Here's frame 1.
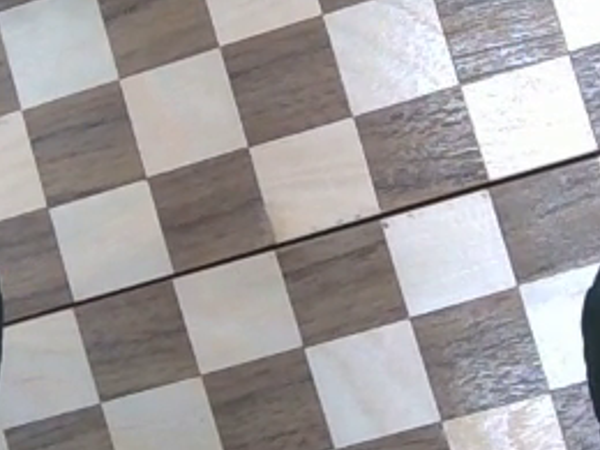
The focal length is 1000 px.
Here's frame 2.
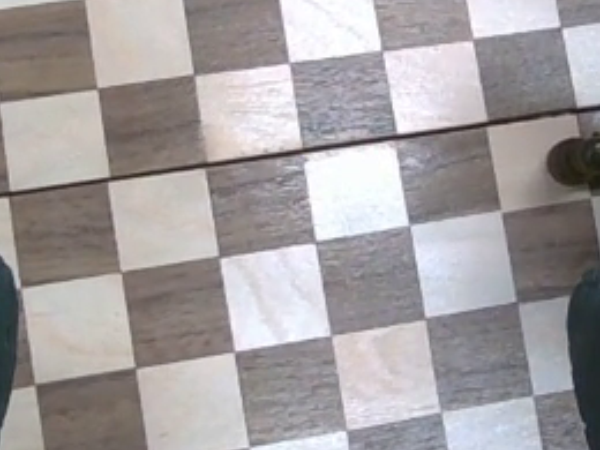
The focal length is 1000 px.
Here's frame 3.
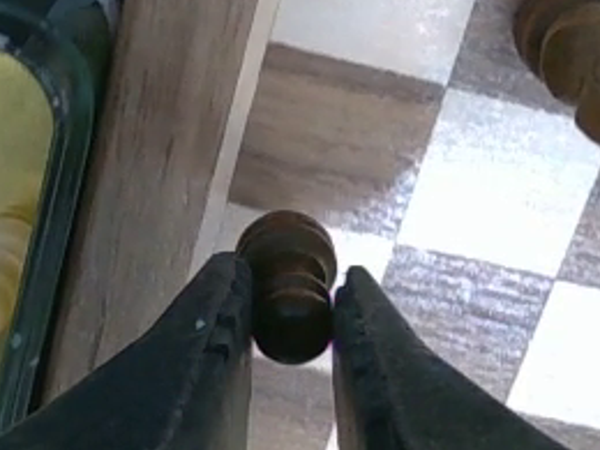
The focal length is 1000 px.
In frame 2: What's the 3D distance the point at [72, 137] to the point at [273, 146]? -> Roughly 6.3 cm
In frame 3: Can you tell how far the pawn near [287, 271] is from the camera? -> Roughly 14.7 cm
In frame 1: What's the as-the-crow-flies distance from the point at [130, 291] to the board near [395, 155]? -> Roughly 8.5 cm
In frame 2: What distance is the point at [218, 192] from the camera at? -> Roughly 31.5 cm
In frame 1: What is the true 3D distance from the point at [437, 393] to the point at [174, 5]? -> Roughly 13.2 cm
